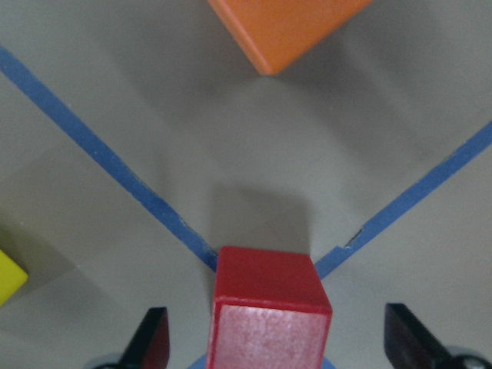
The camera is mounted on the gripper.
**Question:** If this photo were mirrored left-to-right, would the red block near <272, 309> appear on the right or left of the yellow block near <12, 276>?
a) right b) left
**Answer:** b

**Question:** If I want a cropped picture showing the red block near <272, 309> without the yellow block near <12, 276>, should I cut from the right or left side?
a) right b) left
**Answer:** b

